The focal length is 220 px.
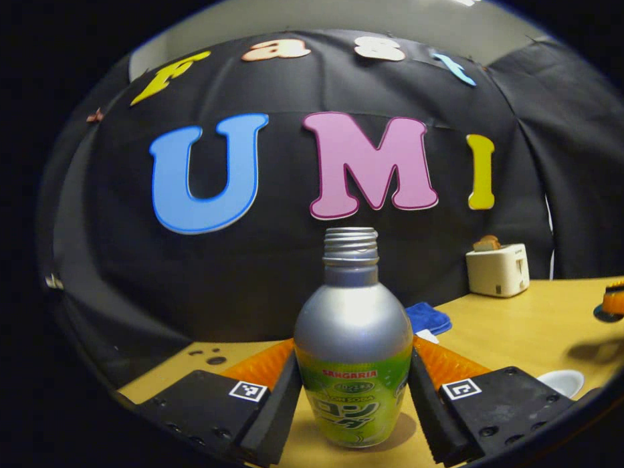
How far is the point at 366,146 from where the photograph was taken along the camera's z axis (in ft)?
1.572

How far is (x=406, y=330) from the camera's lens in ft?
0.291

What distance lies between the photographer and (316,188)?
1.574 feet

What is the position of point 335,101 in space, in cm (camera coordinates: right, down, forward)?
(4.3, -40.4, 46.9)

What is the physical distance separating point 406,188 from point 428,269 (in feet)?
0.908

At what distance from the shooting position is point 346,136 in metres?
0.472

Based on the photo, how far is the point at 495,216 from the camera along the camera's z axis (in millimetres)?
563

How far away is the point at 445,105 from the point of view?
49.7cm

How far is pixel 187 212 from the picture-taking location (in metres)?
0.448

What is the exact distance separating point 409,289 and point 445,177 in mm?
395

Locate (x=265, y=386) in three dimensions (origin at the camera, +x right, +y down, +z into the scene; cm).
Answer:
(-2.6, 7.8, 7.3)

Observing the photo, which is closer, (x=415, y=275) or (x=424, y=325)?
(x=424, y=325)

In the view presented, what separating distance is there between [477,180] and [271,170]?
64.3 cm

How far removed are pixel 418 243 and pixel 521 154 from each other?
70.7 cm

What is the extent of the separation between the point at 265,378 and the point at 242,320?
1.552ft

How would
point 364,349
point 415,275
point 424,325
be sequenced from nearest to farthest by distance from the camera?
point 364,349 < point 424,325 < point 415,275

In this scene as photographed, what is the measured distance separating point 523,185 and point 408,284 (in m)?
0.689

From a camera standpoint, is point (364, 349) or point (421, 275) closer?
point (364, 349)

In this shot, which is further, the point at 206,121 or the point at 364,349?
the point at 206,121

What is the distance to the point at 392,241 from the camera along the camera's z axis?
52.3cm

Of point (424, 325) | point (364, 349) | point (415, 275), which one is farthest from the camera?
point (415, 275)

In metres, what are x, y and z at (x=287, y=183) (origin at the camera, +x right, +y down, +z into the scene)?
(-0.058, -0.129, 0.473)

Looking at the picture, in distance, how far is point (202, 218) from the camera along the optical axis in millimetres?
455
